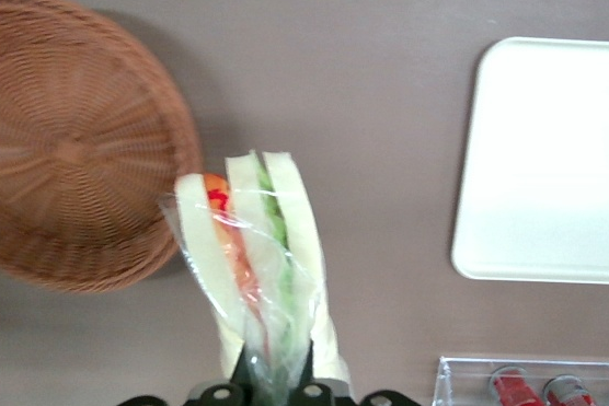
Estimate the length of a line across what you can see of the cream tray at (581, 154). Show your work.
Physical span ≈ 26.9 cm
Edge pixels: (566, 281), (576, 41)
Apparent span = √((576 − 566)² + (281 − 41)²) = 240 px
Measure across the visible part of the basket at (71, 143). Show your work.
Physical span ≈ 27.9 cm
Edge pixels: (93, 11), (93, 291)
Apparent span = 291 − 11 = 280 px
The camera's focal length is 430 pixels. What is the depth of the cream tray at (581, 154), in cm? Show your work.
Distance from the camera = focal length × physical span ÷ apparent span = 430 × 26.9 ÷ 240 = 48.2 cm
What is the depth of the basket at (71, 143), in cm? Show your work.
Distance from the camera = focal length × physical span ÷ apparent span = 430 × 27.9 ÷ 280 = 42.8 cm
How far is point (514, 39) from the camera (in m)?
0.418
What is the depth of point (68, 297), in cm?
52.3
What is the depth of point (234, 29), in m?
0.420
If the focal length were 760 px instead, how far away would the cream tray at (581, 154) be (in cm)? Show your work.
Distance from the camera = focal length × physical span ÷ apparent span = 760 × 26.9 ÷ 240 = 85.2 cm
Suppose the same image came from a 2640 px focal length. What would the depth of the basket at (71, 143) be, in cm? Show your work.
Distance from the camera = focal length × physical span ÷ apparent span = 2640 × 27.9 ÷ 280 = 263.1 cm
